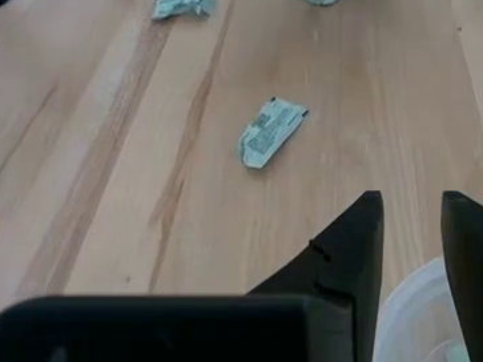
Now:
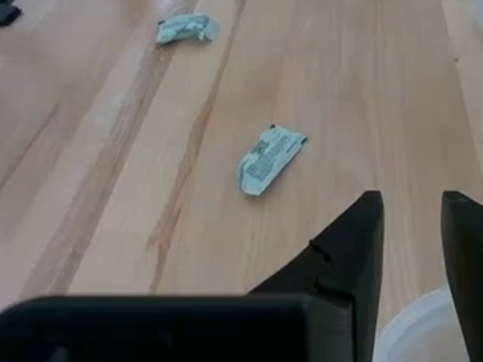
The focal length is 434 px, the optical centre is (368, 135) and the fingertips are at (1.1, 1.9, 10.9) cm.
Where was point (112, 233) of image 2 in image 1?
[115, 208]
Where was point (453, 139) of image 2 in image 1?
[457, 108]
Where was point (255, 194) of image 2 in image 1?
[257, 167]
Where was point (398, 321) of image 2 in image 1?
[403, 288]
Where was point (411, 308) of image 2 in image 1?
[416, 274]
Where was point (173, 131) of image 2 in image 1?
[173, 107]
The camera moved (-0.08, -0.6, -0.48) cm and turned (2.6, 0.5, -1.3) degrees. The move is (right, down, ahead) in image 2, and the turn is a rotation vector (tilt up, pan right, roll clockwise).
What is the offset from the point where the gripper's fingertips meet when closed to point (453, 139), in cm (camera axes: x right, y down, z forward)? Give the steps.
In image 1: (457, 108)
Lens distortion: small
Without the rotation = (457, 108) rotated by (-2.6, -0.5, 1.3) degrees = (453, 130)
Disparity in y = 130 − 139 = -9 px, too small to triangulate
Depth by eye ≈ 29.5 cm
Right of the camera = (x − centre x) × depth ÷ focal length = (453 − 368) × 29.5 ÷ 434 = 5.8 cm
Down from the camera = (y − centre y) × depth ÷ focal length = (139 − 135) × 29.5 ÷ 434 = 0.3 cm
Offset = (right, down, depth) − fingertips = (5.8, 0.3, 29.5) − (1.1, 1.9, 10.9) = (4.7, -1.6, 18.6) cm
If I closed now, would that point be between the fingertips? no
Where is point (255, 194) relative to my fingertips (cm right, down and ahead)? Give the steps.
In image 1: (257, 167)
Lens distortion: small, but there's too little parallax to triangulate reliably
Depth by eye ≈ 26.0 cm
Right of the camera = (x − centre x) × depth ÷ focal length = (255 − 368) × 26.0 ÷ 434 = -6.8 cm
Down from the camera = (y − centre y) × depth ÷ focal length = (194 − 135) × 26.0 ÷ 434 = 3.5 cm
Offset = (right, down, depth) − fingertips = (-6.8, 3.5, 26.0) − (1.1, 1.9, 10.9) = (-7.9, 1.6, 15.1) cm
If I closed now, would that point be between the fingertips? no
